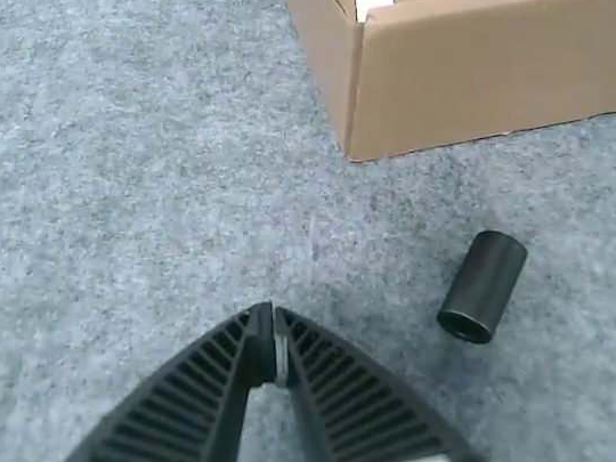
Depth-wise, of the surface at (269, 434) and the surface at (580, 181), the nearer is the surface at (269, 434).
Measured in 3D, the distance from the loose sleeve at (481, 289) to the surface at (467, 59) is 2.9 inches.
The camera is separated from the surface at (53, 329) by 6.7 inches.
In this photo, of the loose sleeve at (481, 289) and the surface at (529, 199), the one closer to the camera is the loose sleeve at (481, 289).
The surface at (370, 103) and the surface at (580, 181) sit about 3.6 inches from each other.
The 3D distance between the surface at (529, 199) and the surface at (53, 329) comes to 7.0 inches.
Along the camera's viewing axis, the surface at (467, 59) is 6.6 inches out.
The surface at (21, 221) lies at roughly 7.4 inches from the camera.
